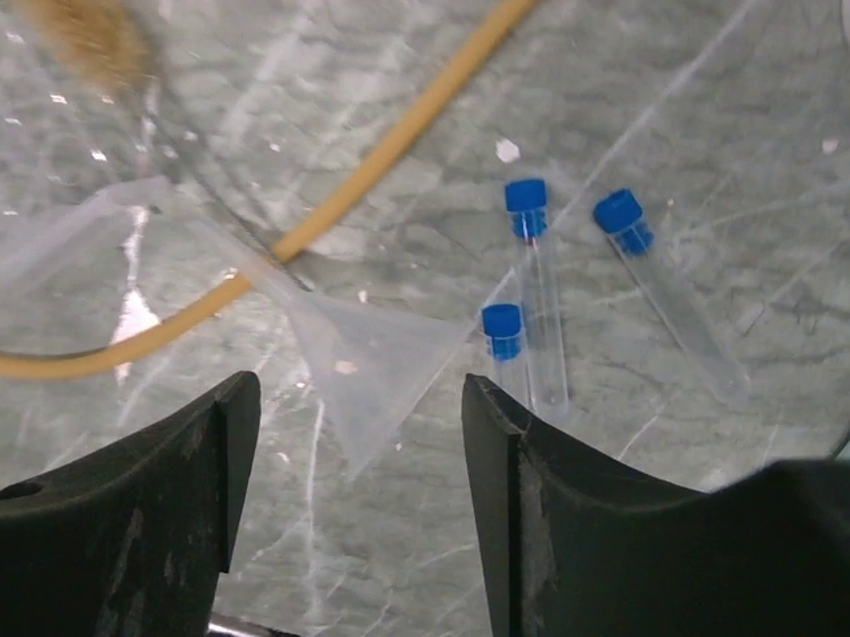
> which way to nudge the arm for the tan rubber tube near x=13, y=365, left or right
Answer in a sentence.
The lateral correction needed for the tan rubber tube near x=13, y=365 is to the left.
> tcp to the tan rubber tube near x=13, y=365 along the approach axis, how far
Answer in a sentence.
Measured along the approach axis, the fingertips are short of the tan rubber tube near x=13, y=365 by 47 millimeters.
